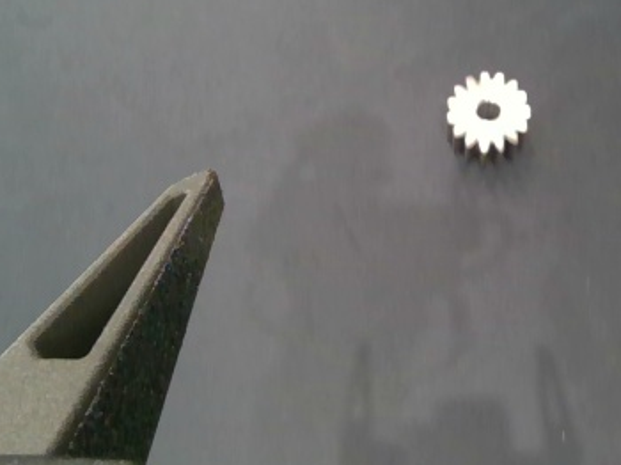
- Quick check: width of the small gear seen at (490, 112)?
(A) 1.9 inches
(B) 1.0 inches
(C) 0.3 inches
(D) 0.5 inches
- A
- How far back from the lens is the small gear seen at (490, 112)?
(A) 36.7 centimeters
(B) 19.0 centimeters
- A
